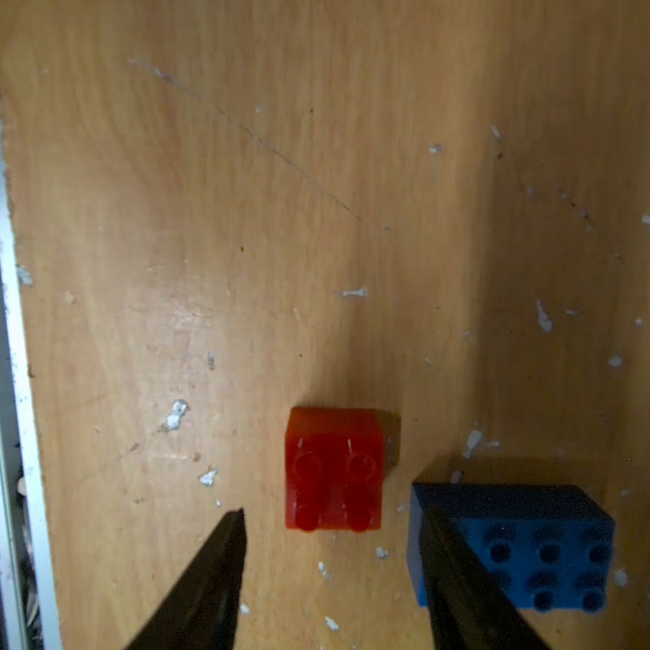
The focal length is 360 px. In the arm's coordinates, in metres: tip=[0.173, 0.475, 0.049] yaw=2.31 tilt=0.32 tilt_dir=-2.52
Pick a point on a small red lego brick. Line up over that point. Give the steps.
Small red lego brick: pixel (333, 469)
Going straight down, the gripper lands at: (323, 483)
Offset right in the image ≈ 0.003 m
Offset up in the image ≈ 0.004 m
Image right, in the arm's axes = (cos(yaw), sin(yaw)) = (cos(2.31), sin(2.31)) = (-0.674, 0.739)
Image up, in the arm's axes = (-sin(yaw), cos(yaw)) = (-0.739, -0.674)
Move = offset right · image right + offset up · image up = 0.003 · (-0.674, 0.739) + 0.004 · (-0.739, -0.674) = (-0.005, 0.000) m
Goal = tip + move = (0.173, 0.475) + (-0.005, 0.000) = (0.168, 0.475) m
Distance to move = √((-0.005)² + 0.000²) = 0.005 m
Already lined up (within 0.02 m)? 0.005 < 0.02, so yes
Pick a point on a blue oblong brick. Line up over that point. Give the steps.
Blue oblong brick: pixel (528, 545)
Going straight down, the gripper lands at: (323, 483)
Offset right in the image ≈ 0.068 m
Offset up in the image ≈ -0.022 m
Image right, in the arm's axes = (cos(yaw), sin(yaw)) = (cos(2.31), sin(2.31)) = (-0.674, 0.739)
Image up, in the arm's axes = (-sin(yaw), cos(yaw)) = (-0.739, -0.674)
Move = offset right · image right + offset up · image up = 0.068 · (-0.674, 0.739) + (-0.022) · (-0.739, -0.674) = (-0.030, 0.065) m
Goal = tip + move = (0.173, 0.475) + (-0.030, 0.065) = (0.143, 0.540) m
Distance to move = √((-0.030)² + 0.065²) = 0.072 m
Already lined up (within 0.02 m)? 0.072 ≥ 0.02, so no
